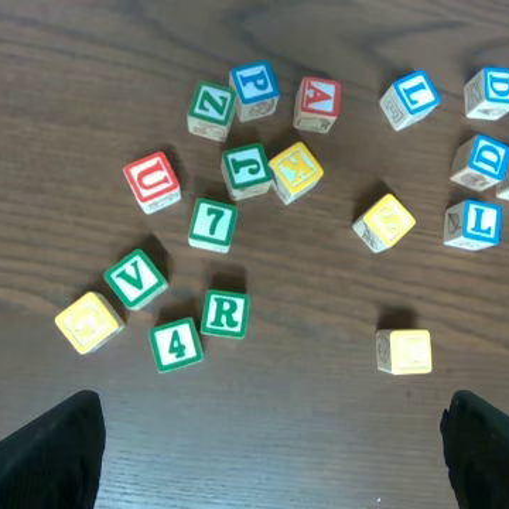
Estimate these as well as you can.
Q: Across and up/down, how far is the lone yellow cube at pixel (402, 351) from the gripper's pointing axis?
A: 9.3 centimetres right, then 13.1 centimetres down
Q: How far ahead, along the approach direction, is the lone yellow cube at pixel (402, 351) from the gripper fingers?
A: about 19.0 centimetres
